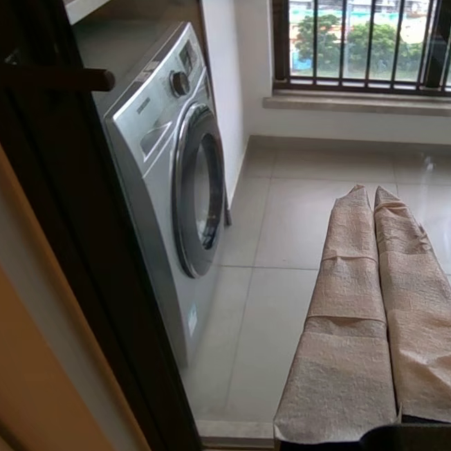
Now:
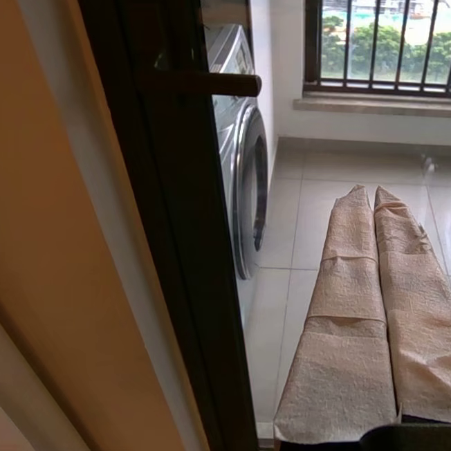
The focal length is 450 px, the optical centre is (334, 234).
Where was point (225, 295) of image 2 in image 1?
[137, 294]
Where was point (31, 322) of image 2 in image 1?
out of view
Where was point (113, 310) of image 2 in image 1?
[7, 309]
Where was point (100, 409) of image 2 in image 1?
[17, 408]
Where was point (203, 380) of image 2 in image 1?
[129, 379]
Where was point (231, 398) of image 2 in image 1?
[163, 397]
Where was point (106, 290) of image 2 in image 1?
out of view
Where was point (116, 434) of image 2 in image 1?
[39, 433]
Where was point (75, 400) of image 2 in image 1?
out of view
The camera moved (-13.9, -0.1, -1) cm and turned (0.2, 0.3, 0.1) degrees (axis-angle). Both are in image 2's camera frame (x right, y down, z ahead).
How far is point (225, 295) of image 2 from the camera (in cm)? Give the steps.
Same point in image 1: (137, 294)
Lens distortion: small
With the camera's turn undone = (137, 294) rotated by (-0.2, -0.3, -0.1) degrees = (134, 296)
Parallax in x = 134 - 225 = -91 px
Pixels from centre = 134 - 334 = -200 px
Depth = (focal length × move right - pixels from centre × move ahead) / parallax = (450 × (-13.9) - (-200) × (-1)) / (-91) = (-6255 - 200) / (-91) = -6455 / (-91) = 70.9 cm
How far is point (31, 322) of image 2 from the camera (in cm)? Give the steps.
Same point in image 1: out of view, so can't triangulate
Depth by eye ≈ 59.9 cm
